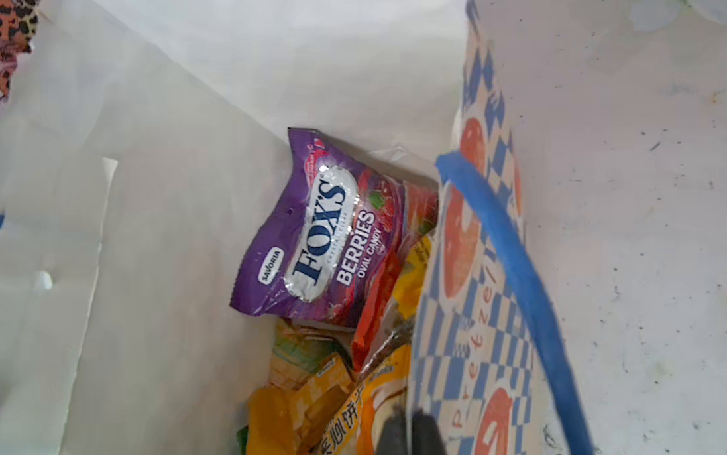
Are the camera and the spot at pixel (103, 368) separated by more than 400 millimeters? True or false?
False.
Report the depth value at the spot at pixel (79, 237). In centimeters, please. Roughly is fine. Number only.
20
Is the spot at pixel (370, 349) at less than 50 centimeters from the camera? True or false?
True.
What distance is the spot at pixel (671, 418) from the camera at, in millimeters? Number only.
310
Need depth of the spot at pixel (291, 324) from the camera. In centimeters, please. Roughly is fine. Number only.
30
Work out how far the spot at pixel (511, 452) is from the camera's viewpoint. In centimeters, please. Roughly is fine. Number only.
18
